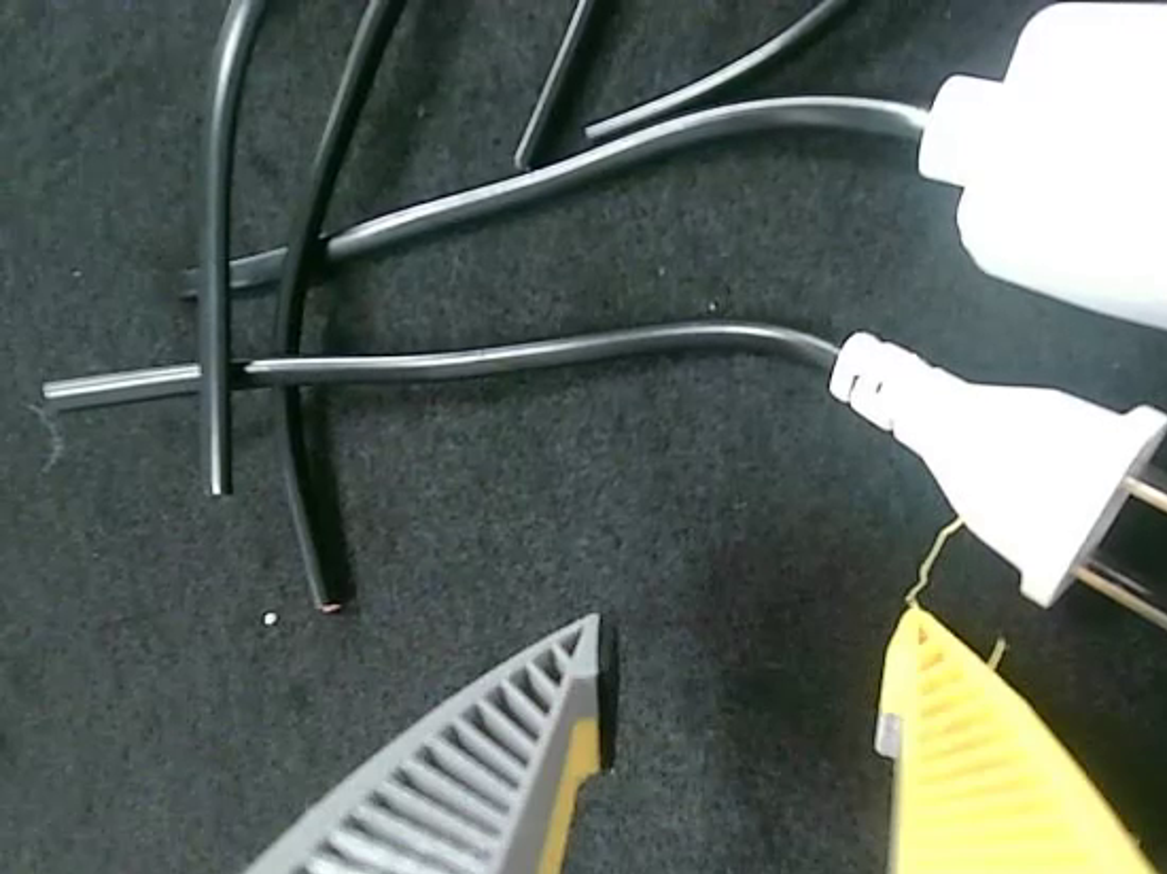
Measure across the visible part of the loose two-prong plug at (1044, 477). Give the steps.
Actual size ≈ 2.1 cm
Edge pixels: (1020, 573), (1066, 394)
Size in pixels = √((1066 − 1020)² + (573 − 394)²) = 185 px
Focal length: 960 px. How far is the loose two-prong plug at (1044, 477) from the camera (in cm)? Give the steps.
Depth = focal length × actual size ÷ size in pixels = 960 × 2.1 ÷ 185 = 10.9 cm
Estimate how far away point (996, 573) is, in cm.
12.5
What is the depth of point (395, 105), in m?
0.157
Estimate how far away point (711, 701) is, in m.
0.137
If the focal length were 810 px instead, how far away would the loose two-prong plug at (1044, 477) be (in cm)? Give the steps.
Depth = focal length × actual size ÷ size in pixels = 810 × 2.1 ÷ 185 = 9.2 cm
